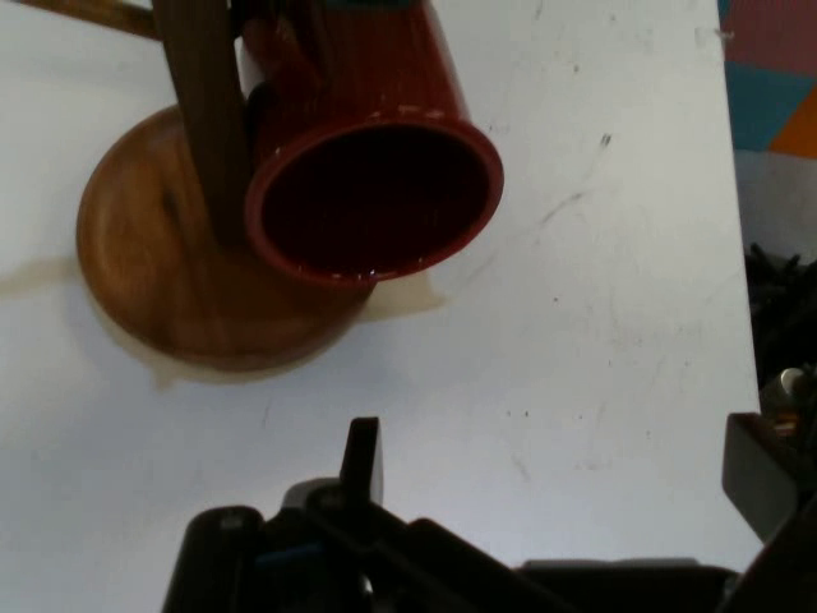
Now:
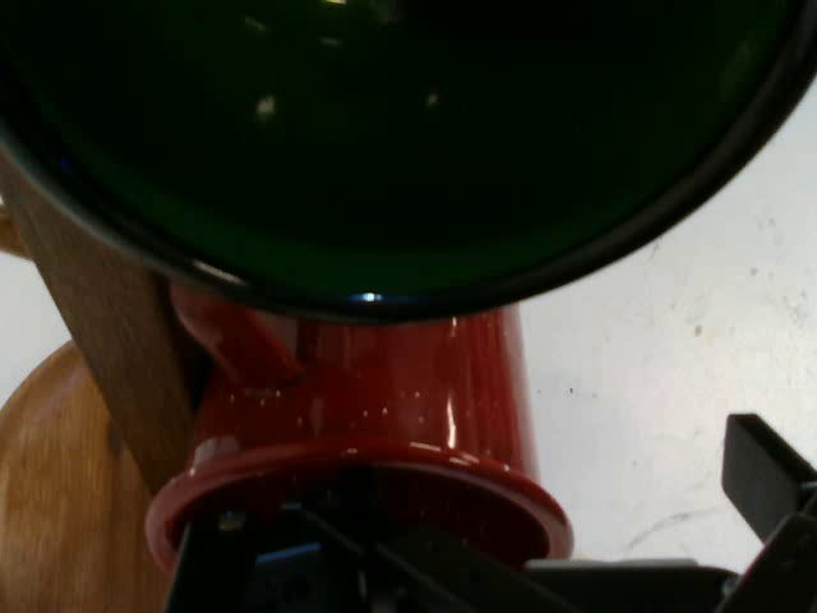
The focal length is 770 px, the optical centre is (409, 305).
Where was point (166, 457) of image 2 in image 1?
[228, 191]
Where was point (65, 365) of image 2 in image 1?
[115, 164]
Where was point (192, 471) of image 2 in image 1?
[277, 151]
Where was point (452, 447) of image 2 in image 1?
[425, 106]
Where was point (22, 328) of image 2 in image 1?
[66, 147]
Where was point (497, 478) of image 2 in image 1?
[456, 124]
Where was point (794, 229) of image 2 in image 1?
out of view
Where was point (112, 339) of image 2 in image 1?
[200, 87]
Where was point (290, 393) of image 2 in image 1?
[323, 99]
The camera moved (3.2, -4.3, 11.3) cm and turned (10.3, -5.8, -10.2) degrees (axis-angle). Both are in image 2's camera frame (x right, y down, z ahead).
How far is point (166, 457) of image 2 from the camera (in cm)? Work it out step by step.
In image 1: (228, 191)
Lens distortion: small
With the camera's turn undone = (228, 191) rotated by (-10.3, 5.8, 10.2) degrees = (320, 308)
Parallax in x = 320 − 166 = 154 px
Pixels from centre = 320 − 409 = -89 px
Depth = (focal length × move right − pixels from centre × move ahead) / parallax = (770 × 3.2 − (-89) × 11.3) / 154 = (2464 − (-1005.7)) / 154 = 3469.7 / 154 = 22.5 cm
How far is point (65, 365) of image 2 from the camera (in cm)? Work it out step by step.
In image 1: (115, 164)
Lens distortion: small
With the camera's turn undone = (115, 164) rotated by (-10.3, 5.8, 10.2) degrees = (222, 265)
Parallax in x = 222 − 65 = 157 px
Pixels from centre = 222 − 409 = -187 px
Depth = (focal length × move right − pixels from centre × move ahead) / parallax = (770 × 3.2 − (-187) × 11.3) / 157 = (2464 − (-2113.1)) / 157 = 4577.1 / 157 = 29.2 cm
